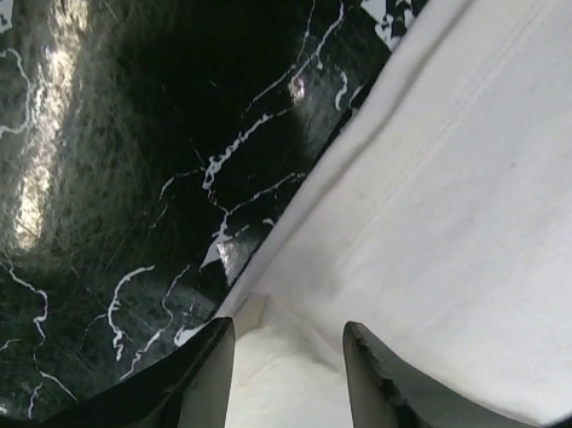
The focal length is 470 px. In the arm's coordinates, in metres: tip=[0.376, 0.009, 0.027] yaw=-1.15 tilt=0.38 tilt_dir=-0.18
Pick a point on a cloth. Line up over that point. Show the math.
Cloth: at (487, 219)
Where the gripper would land: (279, 306)
Gap right in the image: about 0.073 m
Gap up in the image: about 0.026 m
Image right, in the arm's axes = (cos(yaw), sin(yaw)) = (cos(-1.15), sin(-1.15)) = (0.408, -0.913)
Image up, in the arm's axes = (-sin(yaw), cos(yaw)) = (0.913, 0.408)
Move = gap right * image right + gap up * image up = 0.073 * (0.408, -0.913) + 0.026 * (0.913, 0.408) = (0.054, -0.056) m
New position = tip + move = (0.376, 0.009) + (0.054, -0.056) = (0.430, -0.047) m
Length of the move = sqrt(0.054^2 + (-0.056)^2) = 0.078 m
Lined up already (within 0.02 m)? 0.078 >= 0.02, so no
